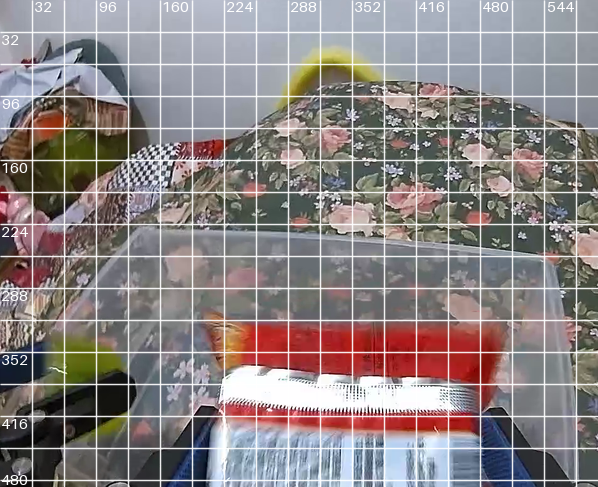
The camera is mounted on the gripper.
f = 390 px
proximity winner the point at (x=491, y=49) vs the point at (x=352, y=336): The point at (x=352, y=336)
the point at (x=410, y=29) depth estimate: 1.16 meters
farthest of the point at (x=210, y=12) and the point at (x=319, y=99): The point at (x=210, y=12)
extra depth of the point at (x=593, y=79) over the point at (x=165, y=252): 0.78 meters
